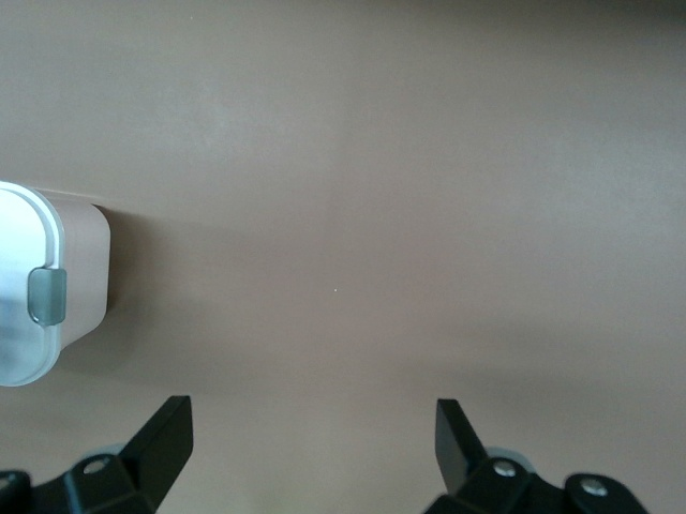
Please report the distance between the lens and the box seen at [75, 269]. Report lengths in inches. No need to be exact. 20 in.
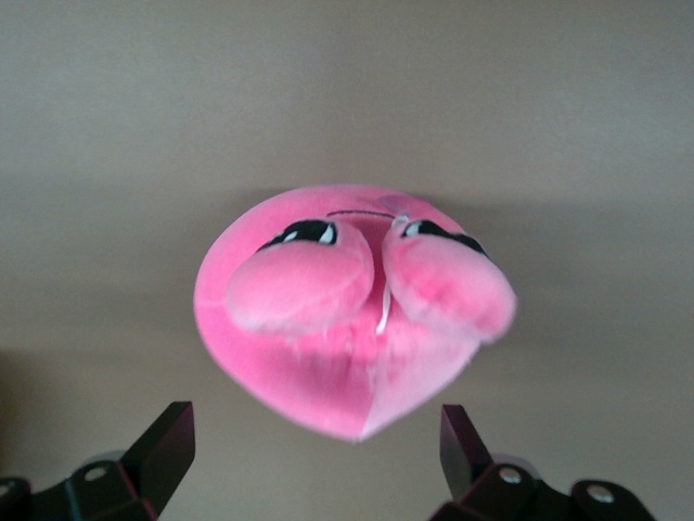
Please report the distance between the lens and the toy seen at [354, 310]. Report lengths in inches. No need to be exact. 6 in.
